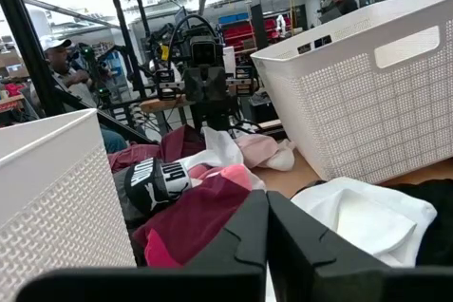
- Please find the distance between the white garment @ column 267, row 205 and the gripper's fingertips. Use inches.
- 0.7 inches
